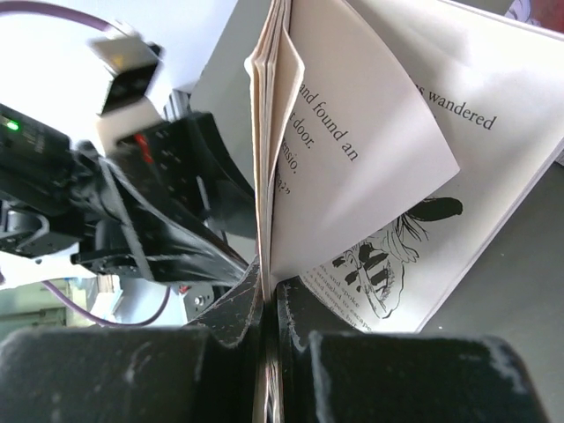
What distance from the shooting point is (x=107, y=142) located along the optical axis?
21.7cm

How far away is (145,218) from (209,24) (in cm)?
46.7

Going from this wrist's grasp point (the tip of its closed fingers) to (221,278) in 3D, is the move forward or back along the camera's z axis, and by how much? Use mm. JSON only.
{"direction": "forward", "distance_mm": 87}

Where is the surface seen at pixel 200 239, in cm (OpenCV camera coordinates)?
(-5.2, 1.6, 22.2)

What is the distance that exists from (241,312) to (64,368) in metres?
0.055

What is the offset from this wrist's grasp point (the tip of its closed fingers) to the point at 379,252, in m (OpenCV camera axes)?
(0.070, 0.006, 0.084)

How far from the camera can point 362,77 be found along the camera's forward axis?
0.143 m

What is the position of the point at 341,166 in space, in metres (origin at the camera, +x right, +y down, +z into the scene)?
(0.023, -0.018, 0.135)

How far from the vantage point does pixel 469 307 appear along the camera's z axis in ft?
0.690

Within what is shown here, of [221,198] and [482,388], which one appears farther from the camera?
[221,198]

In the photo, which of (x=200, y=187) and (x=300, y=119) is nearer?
(x=300, y=119)

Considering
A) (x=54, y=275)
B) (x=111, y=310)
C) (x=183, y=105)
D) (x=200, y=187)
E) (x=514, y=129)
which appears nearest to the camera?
(x=514, y=129)

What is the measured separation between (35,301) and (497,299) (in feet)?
17.997

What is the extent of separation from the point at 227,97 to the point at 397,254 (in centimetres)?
34.1

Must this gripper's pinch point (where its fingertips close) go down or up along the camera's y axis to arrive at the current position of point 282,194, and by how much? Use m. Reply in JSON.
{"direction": "up", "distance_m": 0.027}

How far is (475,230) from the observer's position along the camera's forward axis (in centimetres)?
20.3

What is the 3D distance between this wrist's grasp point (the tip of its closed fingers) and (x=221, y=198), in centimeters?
14.1

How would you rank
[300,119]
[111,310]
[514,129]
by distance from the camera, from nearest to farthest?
[300,119] < [514,129] < [111,310]

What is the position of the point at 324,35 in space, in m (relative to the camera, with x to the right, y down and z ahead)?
(0.018, -0.074, 0.141)

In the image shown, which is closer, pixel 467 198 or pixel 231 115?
pixel 467 198

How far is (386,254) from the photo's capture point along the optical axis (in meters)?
0.232

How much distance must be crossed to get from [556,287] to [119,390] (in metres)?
0.216

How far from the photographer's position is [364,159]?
13.9cm

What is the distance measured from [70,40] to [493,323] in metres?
0.636

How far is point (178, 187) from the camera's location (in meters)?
0.260

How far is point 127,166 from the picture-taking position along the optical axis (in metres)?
0.211

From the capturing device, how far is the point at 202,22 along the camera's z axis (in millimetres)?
564
